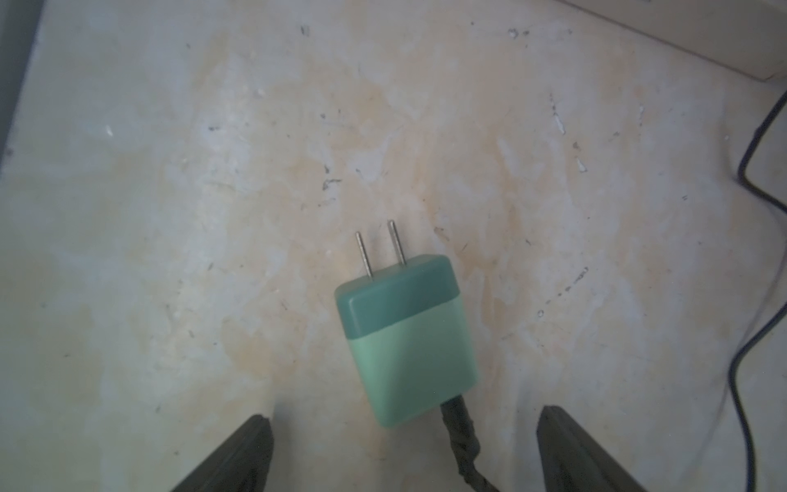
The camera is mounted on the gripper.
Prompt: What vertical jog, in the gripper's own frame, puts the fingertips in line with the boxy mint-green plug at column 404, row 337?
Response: Up: 3.0 cm.

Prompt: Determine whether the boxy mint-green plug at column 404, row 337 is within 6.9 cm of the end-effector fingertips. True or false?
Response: True.

